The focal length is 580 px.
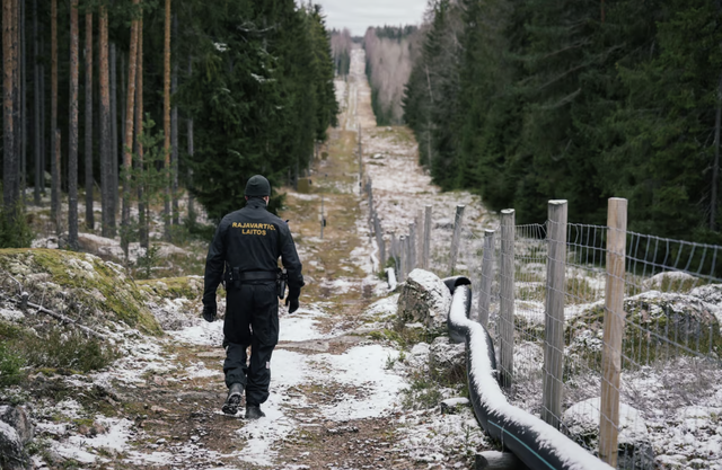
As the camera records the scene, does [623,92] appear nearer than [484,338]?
No

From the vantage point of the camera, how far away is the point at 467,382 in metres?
5.56

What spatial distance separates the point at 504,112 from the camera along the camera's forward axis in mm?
29969

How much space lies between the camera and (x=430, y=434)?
4754 millimetres

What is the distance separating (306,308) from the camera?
39.7 feet

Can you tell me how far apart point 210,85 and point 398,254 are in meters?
8.55

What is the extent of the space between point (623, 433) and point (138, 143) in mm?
20680

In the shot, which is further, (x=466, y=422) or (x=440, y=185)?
(x=440, y=185)

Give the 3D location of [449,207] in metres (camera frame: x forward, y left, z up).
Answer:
(32.81, -5.00, 1.53)

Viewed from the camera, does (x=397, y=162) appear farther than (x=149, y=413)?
Yes

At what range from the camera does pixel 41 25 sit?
32.3 m

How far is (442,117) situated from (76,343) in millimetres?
41590

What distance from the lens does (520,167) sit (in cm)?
2744

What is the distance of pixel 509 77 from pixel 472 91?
976 centimetres

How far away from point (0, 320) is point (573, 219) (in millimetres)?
20355

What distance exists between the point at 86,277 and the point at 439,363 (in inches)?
177

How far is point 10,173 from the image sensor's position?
18734 millimetres

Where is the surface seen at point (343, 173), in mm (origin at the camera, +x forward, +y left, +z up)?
(58750, 1767, 6271)

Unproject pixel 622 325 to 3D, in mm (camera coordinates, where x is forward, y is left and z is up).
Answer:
(3340, -1501, -519)

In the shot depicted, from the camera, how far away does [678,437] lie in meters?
3.61

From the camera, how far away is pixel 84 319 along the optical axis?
264 inches

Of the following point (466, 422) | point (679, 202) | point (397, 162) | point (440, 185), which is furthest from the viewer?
point (397, 162)

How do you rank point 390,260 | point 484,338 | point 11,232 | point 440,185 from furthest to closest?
point 440,185 > point 390,260 > point 11,232 > point 484,338
